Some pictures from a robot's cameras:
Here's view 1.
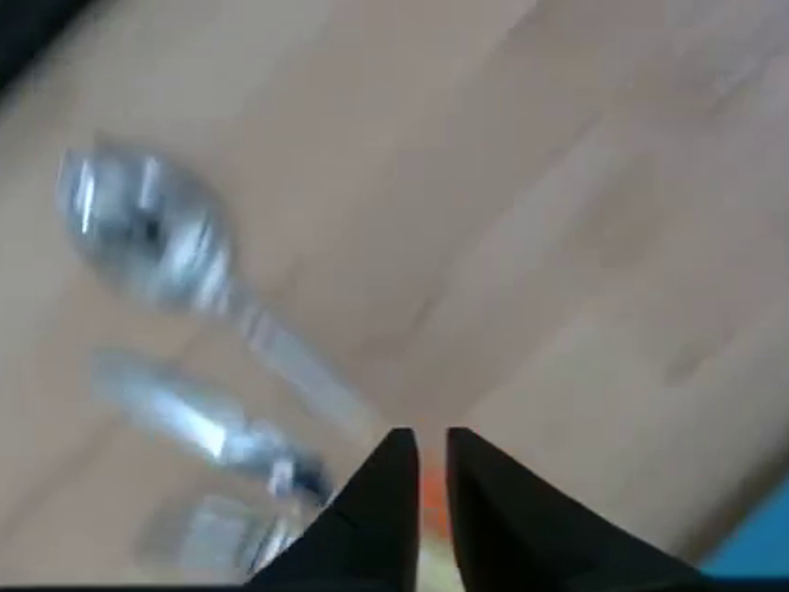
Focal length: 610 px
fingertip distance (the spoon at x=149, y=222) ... 16.2 cm.
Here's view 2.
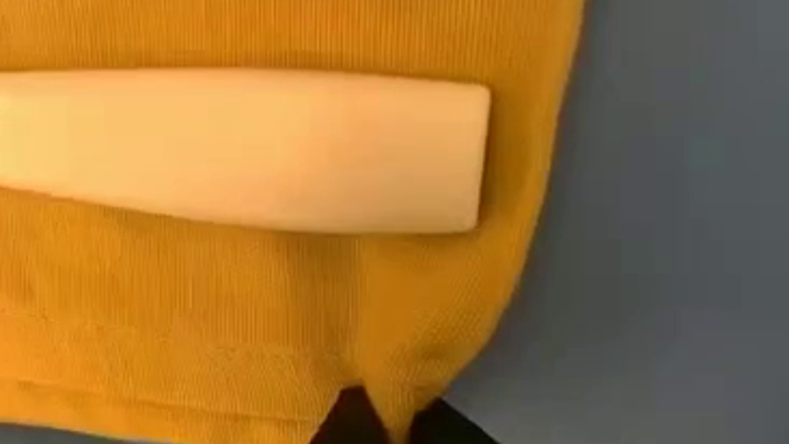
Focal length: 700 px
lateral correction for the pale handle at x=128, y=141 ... Left by 3.6 cm.
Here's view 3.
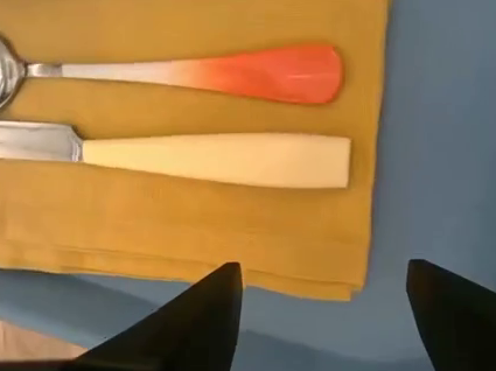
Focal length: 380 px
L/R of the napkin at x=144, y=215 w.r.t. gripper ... Left.
